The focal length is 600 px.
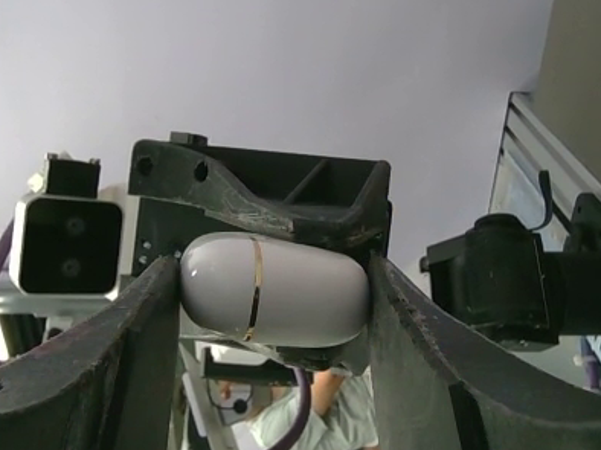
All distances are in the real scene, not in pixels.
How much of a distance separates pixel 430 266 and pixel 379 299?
33.6cm

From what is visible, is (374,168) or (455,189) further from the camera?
(455,189)

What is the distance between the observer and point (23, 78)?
661mm

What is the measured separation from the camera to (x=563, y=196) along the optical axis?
1.843 ft

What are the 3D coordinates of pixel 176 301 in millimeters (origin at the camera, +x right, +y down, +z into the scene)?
(-26, 16, 127)

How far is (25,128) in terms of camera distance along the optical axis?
0.69 m

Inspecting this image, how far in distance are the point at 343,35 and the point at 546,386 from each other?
2.019 ft

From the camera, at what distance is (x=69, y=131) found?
699mm

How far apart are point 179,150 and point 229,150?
2.0 cm

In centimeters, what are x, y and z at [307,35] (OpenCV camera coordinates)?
(0.8, -20.8, 64.6)

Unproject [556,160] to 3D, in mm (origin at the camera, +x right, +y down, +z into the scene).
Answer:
(247, -62, 577)

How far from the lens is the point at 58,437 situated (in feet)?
0.20

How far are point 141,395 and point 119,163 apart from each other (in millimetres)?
666

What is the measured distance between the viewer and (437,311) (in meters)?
0.11

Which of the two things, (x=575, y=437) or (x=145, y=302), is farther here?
(x=145, y=302)

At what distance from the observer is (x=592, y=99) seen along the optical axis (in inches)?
20.01

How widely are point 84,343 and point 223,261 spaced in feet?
0.14

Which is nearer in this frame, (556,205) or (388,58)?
(556,205)

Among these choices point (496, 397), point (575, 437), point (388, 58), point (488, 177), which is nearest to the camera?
point (575, 437)

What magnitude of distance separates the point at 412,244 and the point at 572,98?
0.31 meters

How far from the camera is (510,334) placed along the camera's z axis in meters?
0.41

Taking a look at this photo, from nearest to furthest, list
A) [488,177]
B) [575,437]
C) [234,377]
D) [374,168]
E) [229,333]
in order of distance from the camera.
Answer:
[575,437]
[229,333]
[374,168]
[234,377]
[488,177]

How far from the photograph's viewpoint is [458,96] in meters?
0.69
